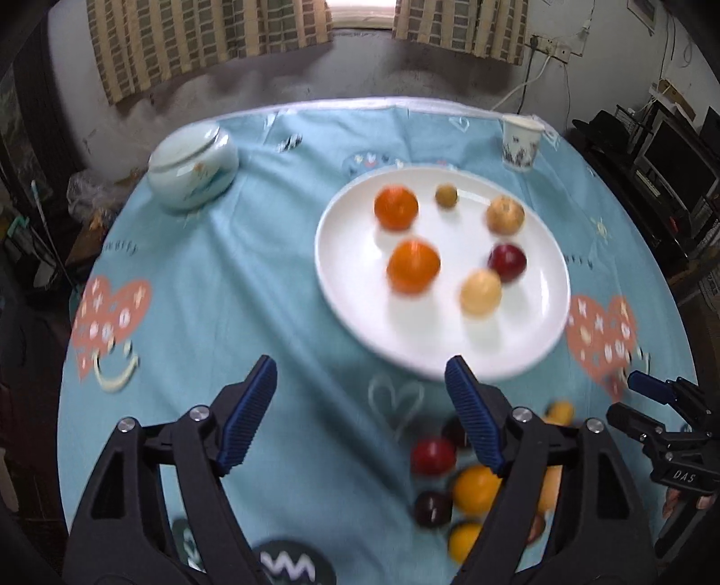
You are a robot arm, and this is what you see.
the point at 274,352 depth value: 213 mm
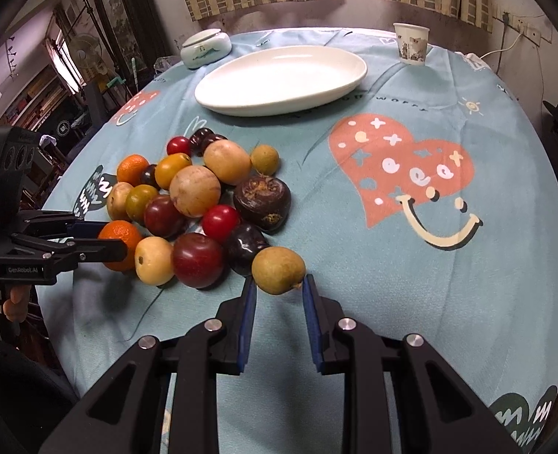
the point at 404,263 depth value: 140 mm
